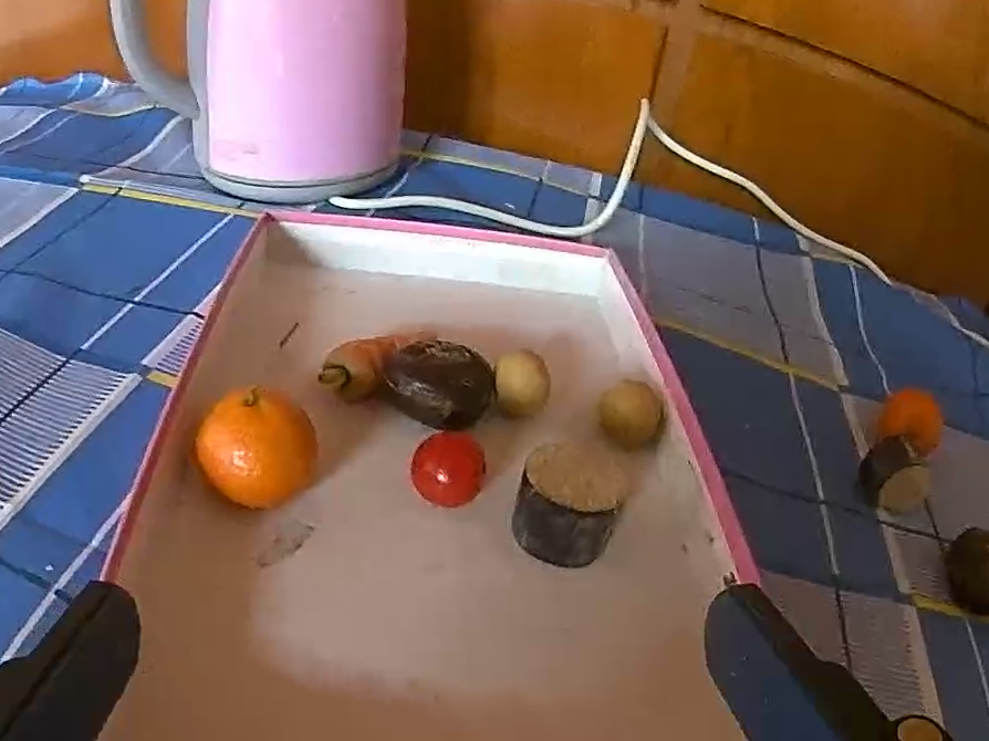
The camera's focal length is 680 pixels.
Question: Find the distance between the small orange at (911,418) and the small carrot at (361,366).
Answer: 27.1 centimeters

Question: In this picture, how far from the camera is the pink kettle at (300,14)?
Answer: 34.1 centimeters

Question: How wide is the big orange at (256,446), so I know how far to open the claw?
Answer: 3.8 centimeters

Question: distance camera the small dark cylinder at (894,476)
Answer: 24.9 centimeters

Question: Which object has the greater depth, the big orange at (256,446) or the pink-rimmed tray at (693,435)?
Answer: The pink-rimmed tray

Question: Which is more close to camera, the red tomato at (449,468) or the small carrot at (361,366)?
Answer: The red tomato

